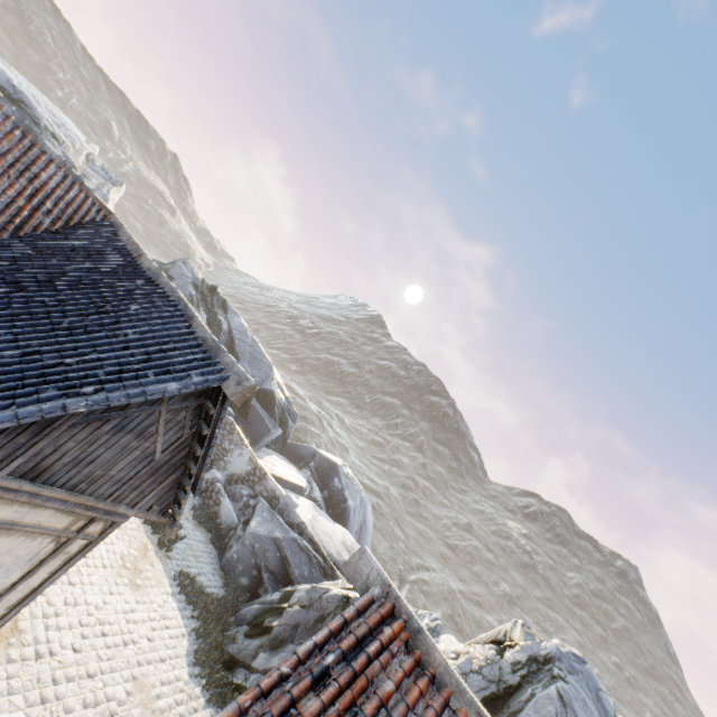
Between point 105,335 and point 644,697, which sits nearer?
point 105,335

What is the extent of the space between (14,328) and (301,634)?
10.6 m

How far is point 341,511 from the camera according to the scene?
80.7 feet

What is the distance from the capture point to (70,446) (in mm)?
4863

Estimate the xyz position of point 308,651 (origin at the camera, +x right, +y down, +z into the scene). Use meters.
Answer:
(-0.47, 2.76, 3.38)

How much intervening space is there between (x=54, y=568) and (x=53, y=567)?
0.14 ft

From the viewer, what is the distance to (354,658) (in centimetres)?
349

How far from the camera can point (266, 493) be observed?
17047 millimetres

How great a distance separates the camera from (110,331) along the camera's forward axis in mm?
5531

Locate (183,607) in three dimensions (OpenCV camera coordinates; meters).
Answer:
(-5.13, 7.30, 10.49)

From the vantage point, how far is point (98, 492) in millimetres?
5578

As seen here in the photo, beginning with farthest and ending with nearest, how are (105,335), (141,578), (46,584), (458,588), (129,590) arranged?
1. (458,588)
2. (141,578)
3. (129,590)
4. (46,584)
5. (105,335)

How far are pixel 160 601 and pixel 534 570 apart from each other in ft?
263

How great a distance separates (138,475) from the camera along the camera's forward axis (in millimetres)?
5855

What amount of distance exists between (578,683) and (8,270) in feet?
50.4

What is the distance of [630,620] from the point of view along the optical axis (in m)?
79.6

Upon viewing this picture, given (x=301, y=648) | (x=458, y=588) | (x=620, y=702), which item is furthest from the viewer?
(x=620, y=702)

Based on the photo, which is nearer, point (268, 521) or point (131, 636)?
point (131, 636)

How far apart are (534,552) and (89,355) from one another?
92.8 meters

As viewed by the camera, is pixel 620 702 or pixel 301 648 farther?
pixel 620 702

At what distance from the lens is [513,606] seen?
53.2 meters

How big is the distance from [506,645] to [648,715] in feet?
248

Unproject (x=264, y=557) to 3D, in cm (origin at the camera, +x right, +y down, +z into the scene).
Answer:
(-374, 795, 1434)
